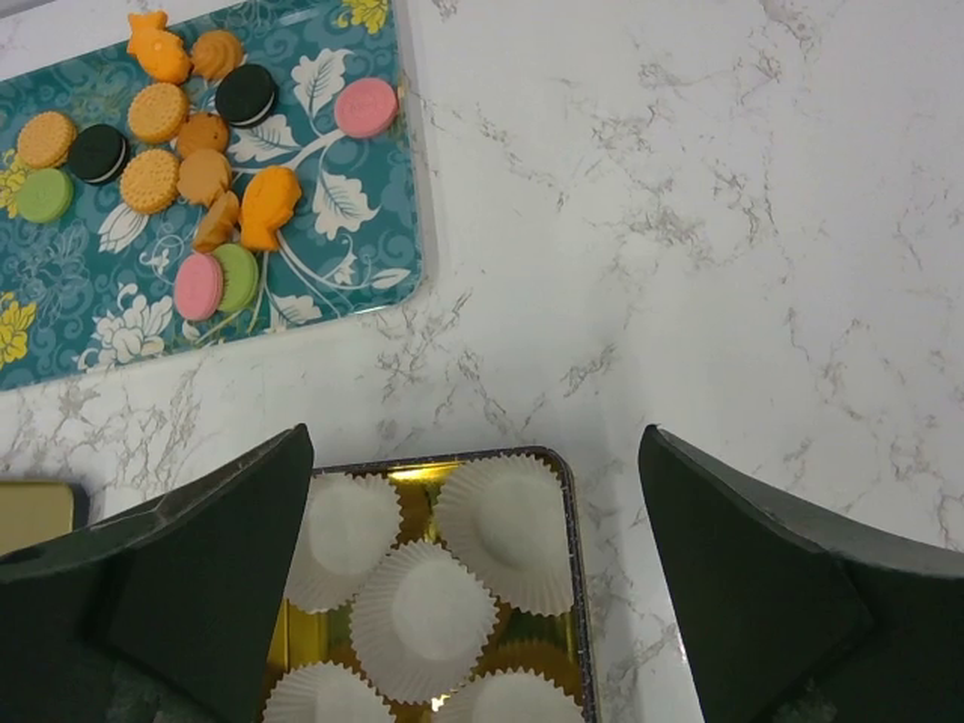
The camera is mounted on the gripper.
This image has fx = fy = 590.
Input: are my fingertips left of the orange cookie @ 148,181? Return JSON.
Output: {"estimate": false}
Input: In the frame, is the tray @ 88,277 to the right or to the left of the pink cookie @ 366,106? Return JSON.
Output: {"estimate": "left"}
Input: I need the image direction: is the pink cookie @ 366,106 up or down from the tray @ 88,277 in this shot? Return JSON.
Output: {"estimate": "up"}
